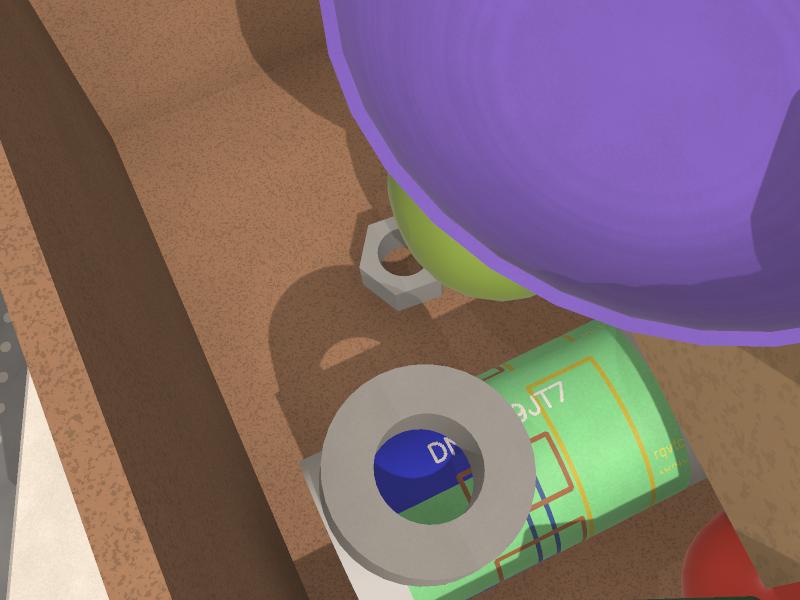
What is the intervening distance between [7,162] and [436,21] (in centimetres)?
11.3

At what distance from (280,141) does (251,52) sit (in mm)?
40

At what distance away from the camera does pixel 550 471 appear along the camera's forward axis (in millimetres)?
310

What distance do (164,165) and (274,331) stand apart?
0.092m

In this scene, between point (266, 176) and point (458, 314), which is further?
point (266, 176)

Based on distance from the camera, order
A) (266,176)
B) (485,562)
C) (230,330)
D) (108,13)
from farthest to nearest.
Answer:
(266,176), (230,330), (108,13), (485,562)

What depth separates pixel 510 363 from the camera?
0.338 metres

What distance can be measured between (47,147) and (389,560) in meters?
0.140

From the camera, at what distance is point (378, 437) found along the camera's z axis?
0.288m

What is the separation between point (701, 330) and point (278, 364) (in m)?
0.227

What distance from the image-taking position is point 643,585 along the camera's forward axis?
35.6cm

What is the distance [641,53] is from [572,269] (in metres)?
0.070

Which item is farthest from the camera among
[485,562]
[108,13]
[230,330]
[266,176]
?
[266,176]

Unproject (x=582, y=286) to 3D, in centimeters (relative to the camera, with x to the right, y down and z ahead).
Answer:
(3.9, -0.3, 21.4)

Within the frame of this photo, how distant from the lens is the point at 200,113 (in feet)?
1.444

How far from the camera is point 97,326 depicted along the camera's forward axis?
0.636ft

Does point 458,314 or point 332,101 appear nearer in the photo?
point 458,314

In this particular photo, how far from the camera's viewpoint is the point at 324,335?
39.8 cm

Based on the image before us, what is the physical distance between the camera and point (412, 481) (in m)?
0.309

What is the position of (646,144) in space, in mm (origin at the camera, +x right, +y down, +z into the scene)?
(61, -38, 248)

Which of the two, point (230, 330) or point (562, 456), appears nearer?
point (562, 456)

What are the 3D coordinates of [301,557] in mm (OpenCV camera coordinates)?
(-36, 94, 366)

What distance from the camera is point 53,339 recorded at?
6.61 inches
